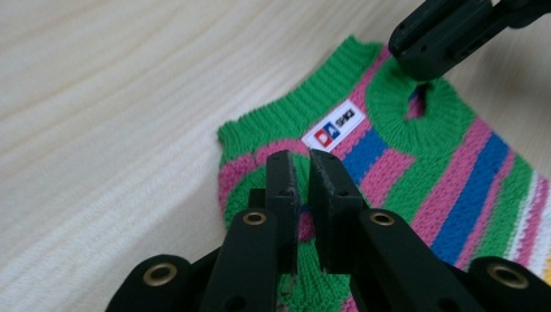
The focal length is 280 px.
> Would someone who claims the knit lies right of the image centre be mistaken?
no
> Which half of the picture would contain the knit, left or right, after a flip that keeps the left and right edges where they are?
right
